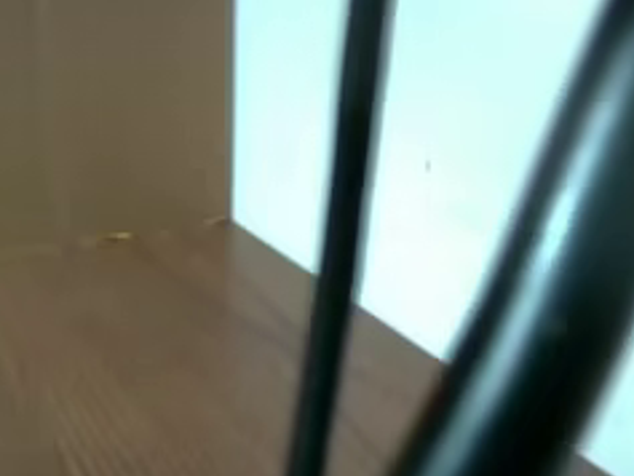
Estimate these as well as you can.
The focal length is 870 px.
Answer this for the image: point (541, 119) closer to the camera than point (292, 84)? (yes/no) yes
How far off is point (196, 191) from whoever took this picture, in mm? Digits only. 1055
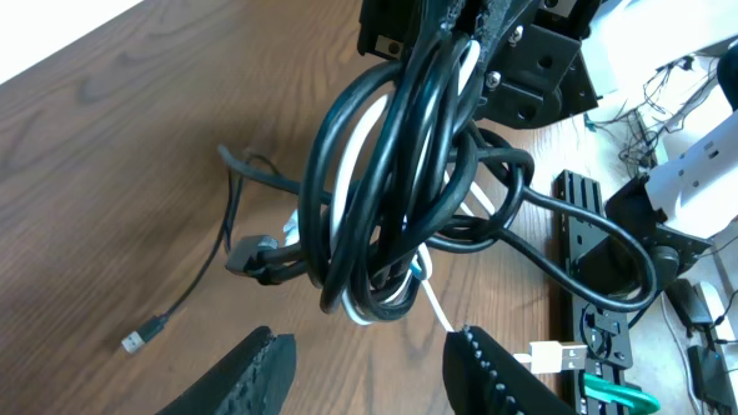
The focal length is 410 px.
Answer this for the image: point (466, 26) closer to the camera than point (678, 53)? (yes/no) yes
How far off is point (543, 326) from whoever took this picture, in mm? Digits only. 467
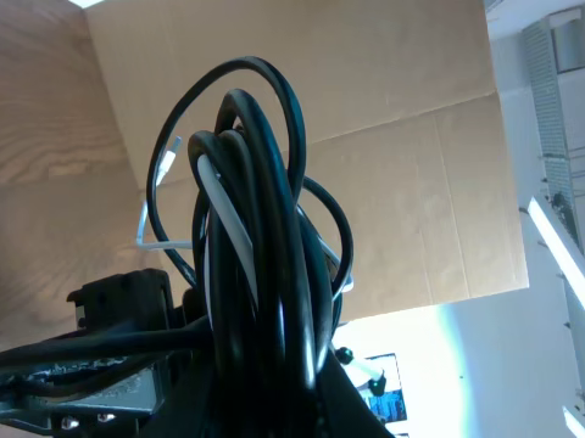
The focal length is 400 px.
Answer this for the image: point (85, 250) closer to the camera than point (555, 331)? (yes/no) yes
How far off is point (467, 49) from whoever took this picture, in mm? Digits only. 746
